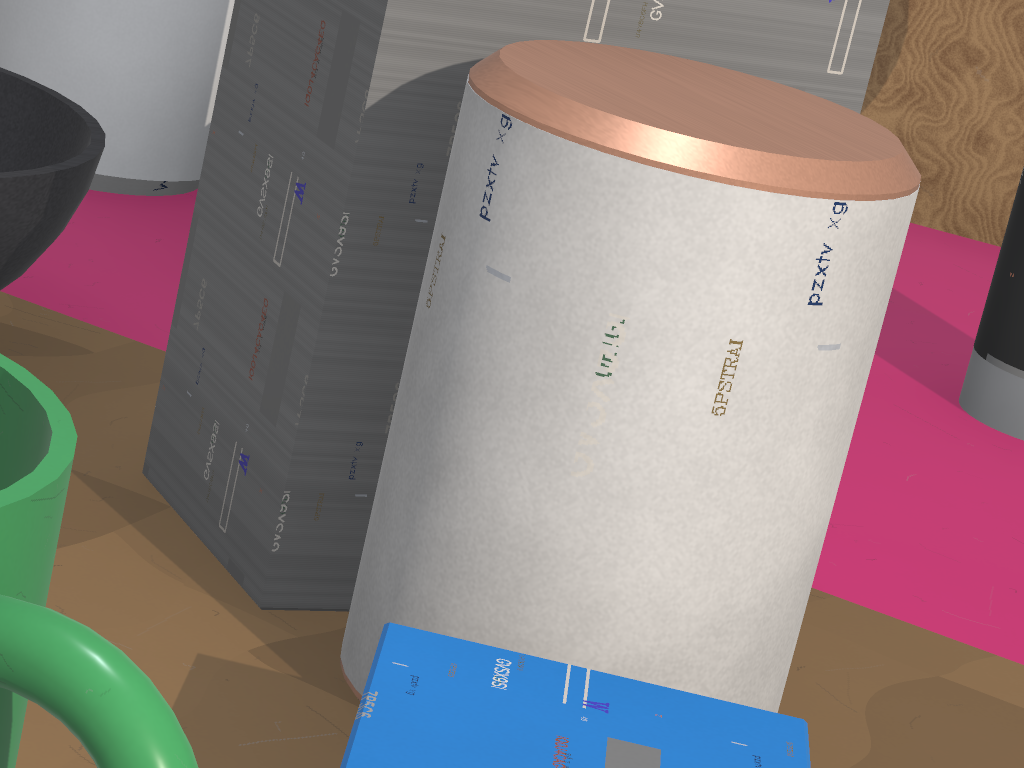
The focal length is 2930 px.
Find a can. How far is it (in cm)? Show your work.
Pixel: (633, 368)
Opposite edges: (406, 353), (847, 451)
Size in pixels = √((847 − 406)² + (451 − 353)²) = 452 px
True size ≈ 7.2 cm
Depth = focal length × true size / size in pixels = 2930 × 7.2 / 452 = 46.7 cm
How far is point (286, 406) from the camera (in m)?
0.51
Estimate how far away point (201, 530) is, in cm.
53.9
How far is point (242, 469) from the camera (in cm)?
52.5
